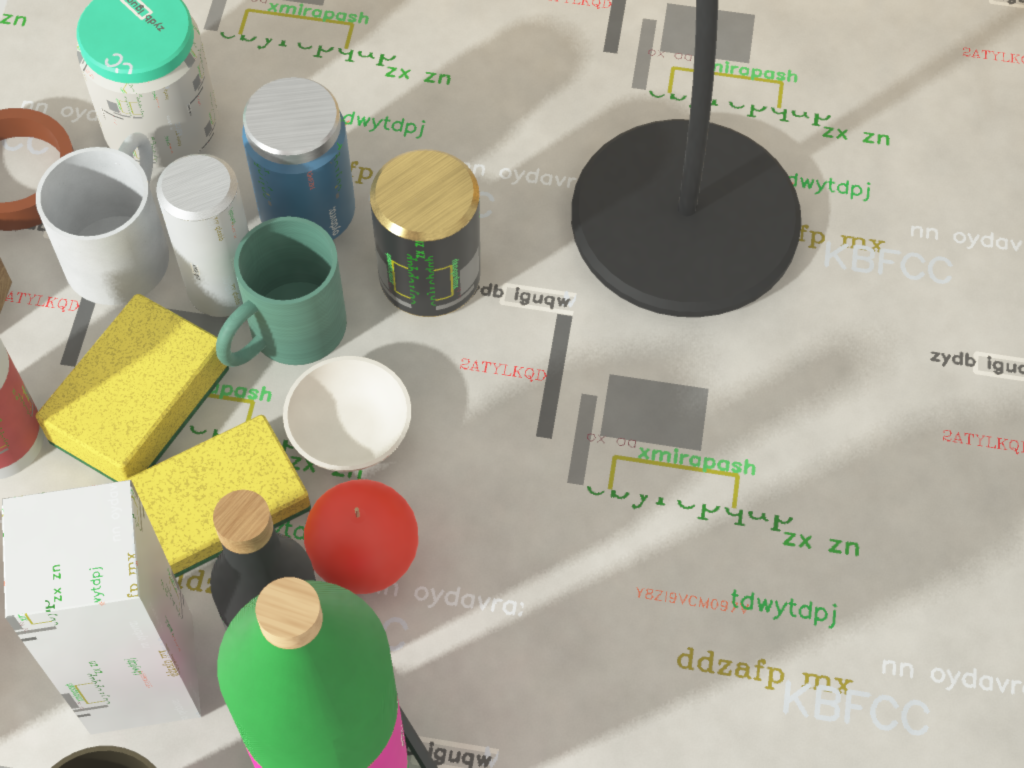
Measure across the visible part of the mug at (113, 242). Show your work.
Actual size ≈ 11.1 cm
Edge pixels: (85, 148), (131, 298)
Size in pixels = √((131 − 85)² + (298 − 148)²) = 157 px
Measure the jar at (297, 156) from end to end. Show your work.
Actual size ≈ 10.0 cm
Edge pixels: (287, 77), (305, 218)
Size in pixels = √((305 − 287)² + (218 − 77)²) = 142 px
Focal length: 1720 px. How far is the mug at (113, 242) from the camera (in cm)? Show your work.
Distance = focal length × actual size ÷ size in pixels = 1720 × 11.1 ÷ 157 = 121.6 cm
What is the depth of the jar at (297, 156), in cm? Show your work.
Distance = focal length × actual size ÷ size in pixels = 1720 × 10.0 ÷ 142 = 121.1 cm
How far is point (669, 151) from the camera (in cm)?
128.4
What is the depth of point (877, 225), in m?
1.277
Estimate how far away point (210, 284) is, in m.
1.190
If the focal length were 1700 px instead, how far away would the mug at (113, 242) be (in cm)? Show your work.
Distance = focal length × actual size ÷ size in pixels = 1700 × 11.1 ÷ 157 = 120.2 cm
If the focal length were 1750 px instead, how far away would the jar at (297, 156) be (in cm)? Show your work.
Distance = focal length × actual size ÷ size in pixels = 1750 × 10.0 ÷ 142 = 123.2 cm
